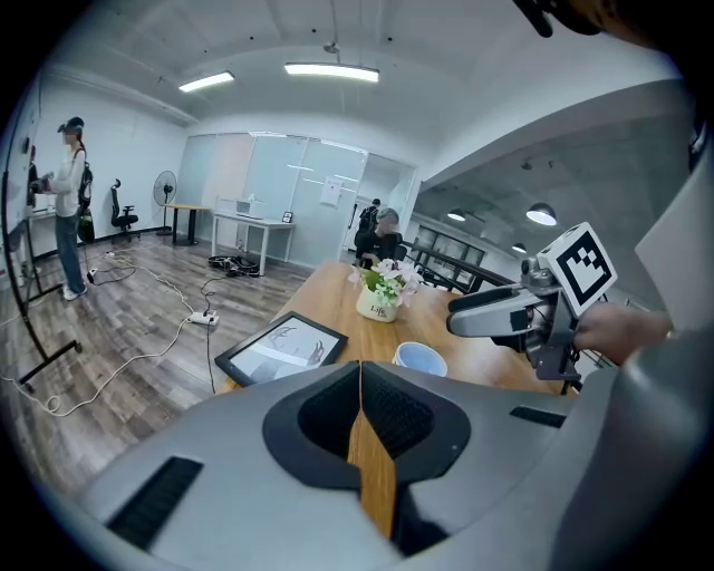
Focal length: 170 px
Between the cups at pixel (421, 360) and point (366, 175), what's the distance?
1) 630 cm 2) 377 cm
2
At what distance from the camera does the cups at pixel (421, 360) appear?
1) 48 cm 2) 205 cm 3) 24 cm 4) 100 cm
3
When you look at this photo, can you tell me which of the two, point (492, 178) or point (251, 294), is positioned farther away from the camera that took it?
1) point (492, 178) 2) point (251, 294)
1
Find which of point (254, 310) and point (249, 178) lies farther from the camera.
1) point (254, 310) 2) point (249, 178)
2
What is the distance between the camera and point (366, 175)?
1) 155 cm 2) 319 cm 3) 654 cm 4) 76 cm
2
